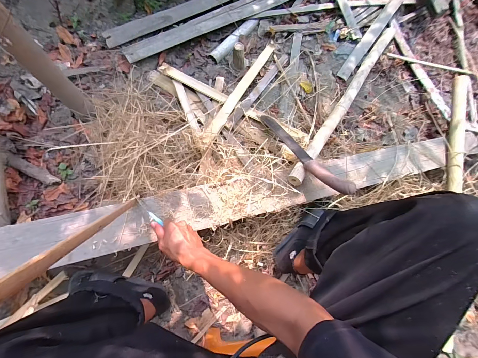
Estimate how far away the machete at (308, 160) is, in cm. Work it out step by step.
Opposite edges: (259, 118), (354, 193)
Physical size ≈ 34.2 cm
Size in the image = √((354 − 259)² + (193 − 118)²) = 121 px
Focal length ≈ 230 px
Depth = focal length × physical size / size in the image = 230 × 34.2 / 121 = 65.0 cm
